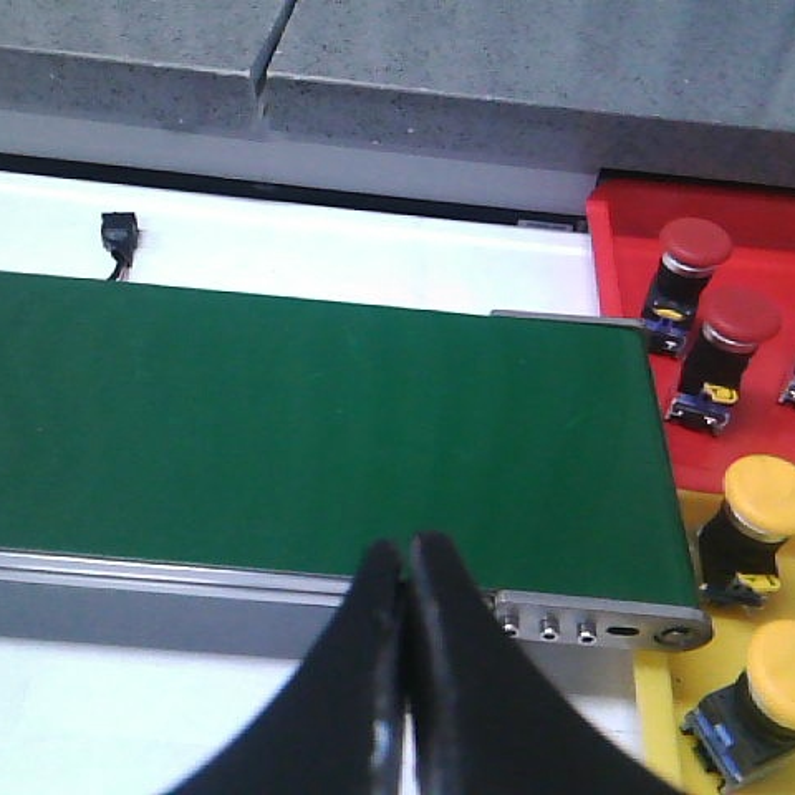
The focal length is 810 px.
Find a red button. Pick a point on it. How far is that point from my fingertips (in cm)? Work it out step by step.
Where the fingertips would meet: pixel (423, 602), depth ≈ 11.7 cm
Red button: pixel (696, 240), depth ≈ 43.5 cm
Ahead = object depth − fingertip depth = 43.5 − 11.7 = 31.8 cm
Right of the fingertips ≈ 15.3 cm
Down from the fingertips ≈ -10.5 cm
Distance = √(ahead² + right² + down²) = √(31.8² + 15.3² + (-10.5)²) = 36.8 cm
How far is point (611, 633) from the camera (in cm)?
30.4
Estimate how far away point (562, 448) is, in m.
0.347
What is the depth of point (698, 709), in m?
0.318
